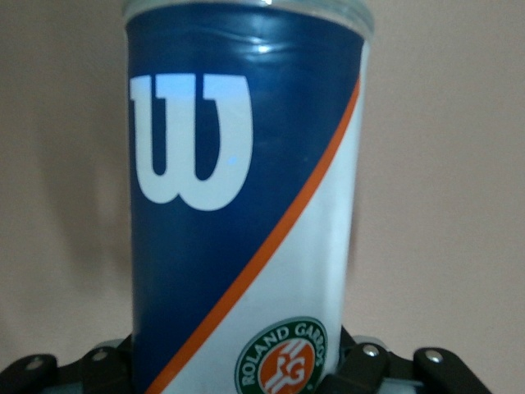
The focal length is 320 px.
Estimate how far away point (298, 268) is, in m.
0.087
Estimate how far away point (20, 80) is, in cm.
15.3
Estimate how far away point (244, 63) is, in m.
0.074
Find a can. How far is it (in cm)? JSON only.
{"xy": [247, 89], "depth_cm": 7.5}
